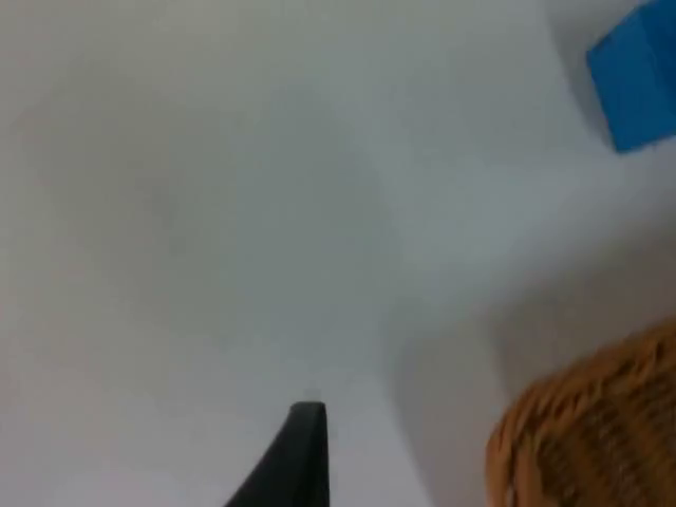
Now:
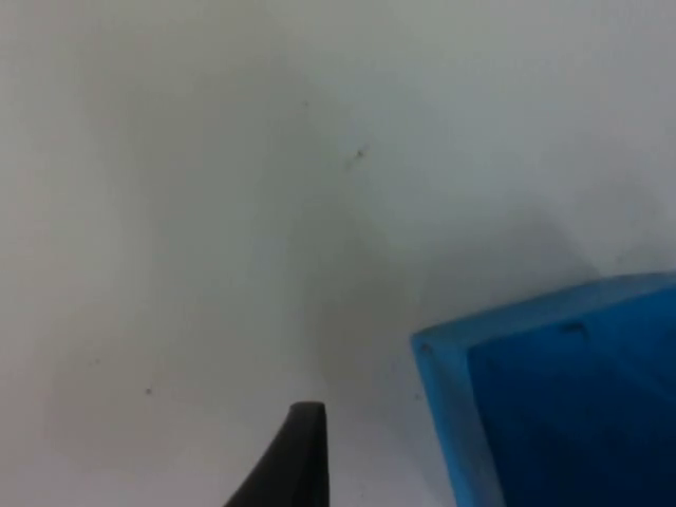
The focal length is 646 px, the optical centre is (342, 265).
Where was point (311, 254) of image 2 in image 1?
[541, 16]
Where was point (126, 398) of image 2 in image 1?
[454, 92]
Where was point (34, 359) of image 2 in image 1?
[408, 75]
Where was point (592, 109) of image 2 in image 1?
out of view
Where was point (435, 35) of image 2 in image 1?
out of view
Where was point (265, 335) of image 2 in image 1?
[521, 58]
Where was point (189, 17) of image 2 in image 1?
out of view
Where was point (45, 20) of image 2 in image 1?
out of view
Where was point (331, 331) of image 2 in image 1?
[554, 55]
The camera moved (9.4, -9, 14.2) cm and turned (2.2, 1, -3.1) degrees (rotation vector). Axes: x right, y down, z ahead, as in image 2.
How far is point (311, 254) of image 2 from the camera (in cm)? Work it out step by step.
Same point in image 1: (541, 16)
Lens distortion: small
Without the rotation = (541, 16) rotated by (-2.2, -1, 3.1) degrees = (538, 56)
Shift in x = 538 - 311 = 227 px
Pixels from centre = 538 - 342 = 196 px
Depth = (focal length * move right - pixels from centre * move ahead) / shift = (646 * 9.4 - 196 * 14.2) / 227 = (6072.4 - 2783.2) / 227 = 3289.2 / 227 = 14.5 cm
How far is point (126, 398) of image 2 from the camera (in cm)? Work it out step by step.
Same point in image 1: (454, 92)
Lens distortion: small
Without the rotation = (454, 92) rotated by (-2.2, -1, 3.1) degrees = (450, 125)
Shift in x = 450 - 126 = 324 px
Pixels from centre = 450 - 342 = 108 px
Depth = (focal length * move right - pixels from centre * move ahead) / shift = (646 * 9.4 - 108 * 14.2) / 324 = (6072.4 - 1533.6) / 324 = 4538.8 / 324 = 14.0 cm
